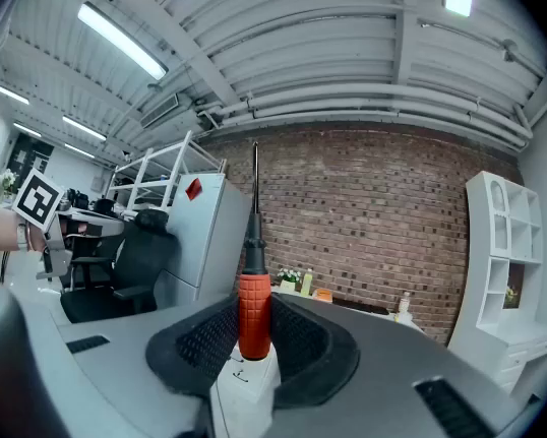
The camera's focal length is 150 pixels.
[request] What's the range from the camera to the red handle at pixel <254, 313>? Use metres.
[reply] 0.098
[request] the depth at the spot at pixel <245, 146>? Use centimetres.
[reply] 186.3
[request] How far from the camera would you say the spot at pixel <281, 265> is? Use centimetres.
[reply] 137.7
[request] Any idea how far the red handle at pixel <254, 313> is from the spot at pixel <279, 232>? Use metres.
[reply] 1.361
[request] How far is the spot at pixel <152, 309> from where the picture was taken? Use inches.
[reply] 31.7
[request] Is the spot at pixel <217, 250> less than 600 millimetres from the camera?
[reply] no
